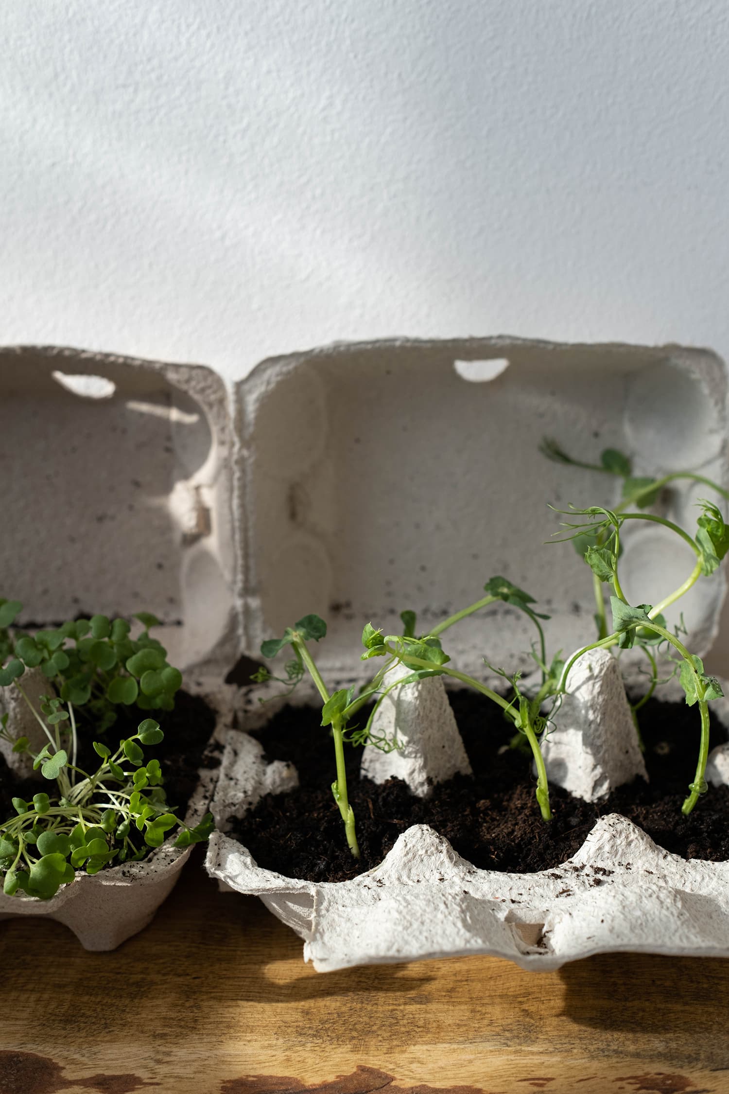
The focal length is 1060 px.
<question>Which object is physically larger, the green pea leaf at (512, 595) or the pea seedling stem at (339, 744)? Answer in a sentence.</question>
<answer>I think the pea seedling stem.</answer>
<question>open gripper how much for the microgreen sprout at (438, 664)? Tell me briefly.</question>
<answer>Approximately 2.0 inches.</answer>
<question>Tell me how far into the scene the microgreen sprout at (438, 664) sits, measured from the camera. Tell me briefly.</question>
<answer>10.4 inches from the camera.</answer>
